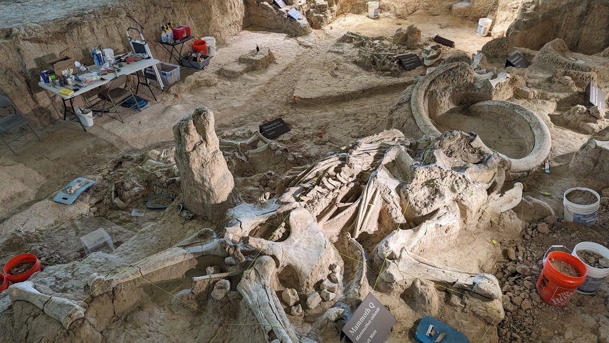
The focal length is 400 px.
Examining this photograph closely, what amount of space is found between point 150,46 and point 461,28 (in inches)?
340

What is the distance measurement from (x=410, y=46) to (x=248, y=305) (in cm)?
879

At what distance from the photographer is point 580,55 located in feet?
26.3

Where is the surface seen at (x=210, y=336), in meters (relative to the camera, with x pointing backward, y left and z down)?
(-3.11, 0.74, 1.29)

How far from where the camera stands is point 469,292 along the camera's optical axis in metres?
3.43

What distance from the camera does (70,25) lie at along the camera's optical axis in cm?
732

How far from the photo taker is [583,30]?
8.44m

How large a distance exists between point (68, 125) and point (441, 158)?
647 cm

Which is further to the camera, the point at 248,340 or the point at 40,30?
the point at 40,30

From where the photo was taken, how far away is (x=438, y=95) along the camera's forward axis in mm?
6445

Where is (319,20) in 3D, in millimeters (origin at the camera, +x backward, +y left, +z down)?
(-11750, -442, -4454)

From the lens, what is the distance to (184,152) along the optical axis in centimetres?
405

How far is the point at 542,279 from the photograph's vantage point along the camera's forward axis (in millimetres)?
3672

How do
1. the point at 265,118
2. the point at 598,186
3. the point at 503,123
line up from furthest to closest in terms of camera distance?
1. the point at 265,118
2. the point at 503,123
3. the point at 598,186

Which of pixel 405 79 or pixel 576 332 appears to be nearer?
pixel 576 332

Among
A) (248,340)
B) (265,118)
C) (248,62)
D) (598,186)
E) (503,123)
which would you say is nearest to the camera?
(248,340)

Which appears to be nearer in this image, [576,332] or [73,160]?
[576,332]

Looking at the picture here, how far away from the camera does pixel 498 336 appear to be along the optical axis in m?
3.45

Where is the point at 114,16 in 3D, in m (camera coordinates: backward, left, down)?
(-8.02, 3.83, -3.13)

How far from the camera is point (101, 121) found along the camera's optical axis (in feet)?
24.2

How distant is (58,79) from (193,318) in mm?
5482

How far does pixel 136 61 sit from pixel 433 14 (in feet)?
30.2

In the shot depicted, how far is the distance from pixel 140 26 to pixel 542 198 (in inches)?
323
